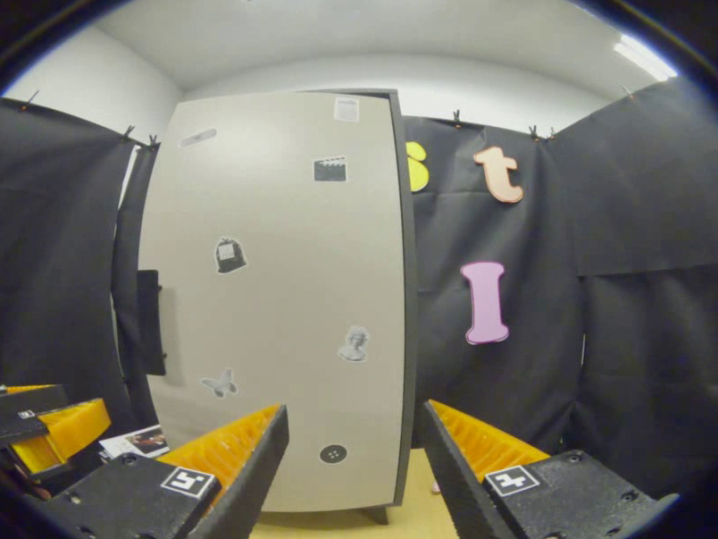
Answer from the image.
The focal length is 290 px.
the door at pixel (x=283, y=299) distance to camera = 22.0 cm
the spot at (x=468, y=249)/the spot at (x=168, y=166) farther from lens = the spot at (x=468, y=249)
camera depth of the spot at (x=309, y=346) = 22.1 cm
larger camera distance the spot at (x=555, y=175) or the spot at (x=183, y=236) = the spot at (x=555, y=175)
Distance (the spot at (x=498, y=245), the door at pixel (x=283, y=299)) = 69.2 cm
